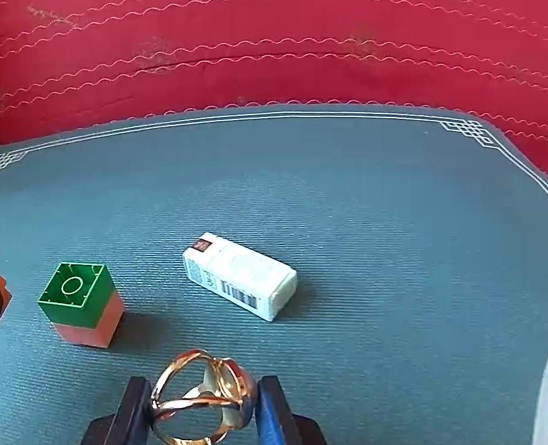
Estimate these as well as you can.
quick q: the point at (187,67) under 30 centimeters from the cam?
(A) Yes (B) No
(B) No

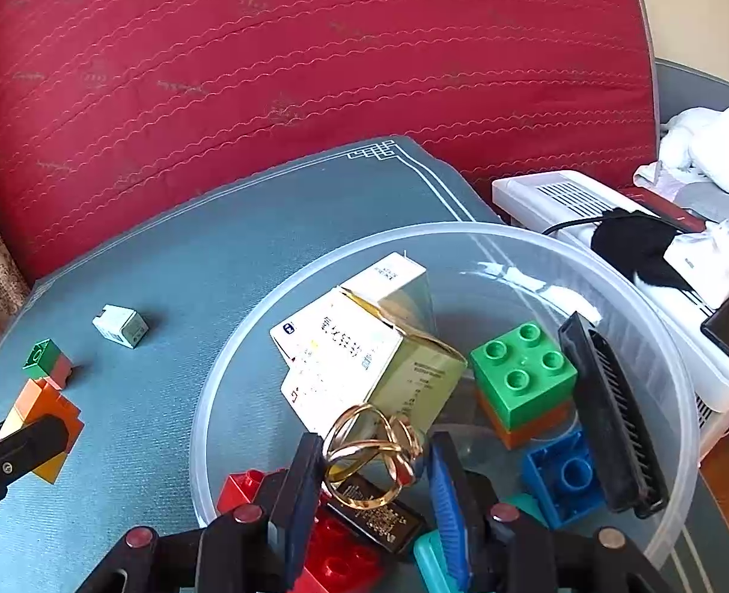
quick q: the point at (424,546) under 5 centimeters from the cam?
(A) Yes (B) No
(B) No

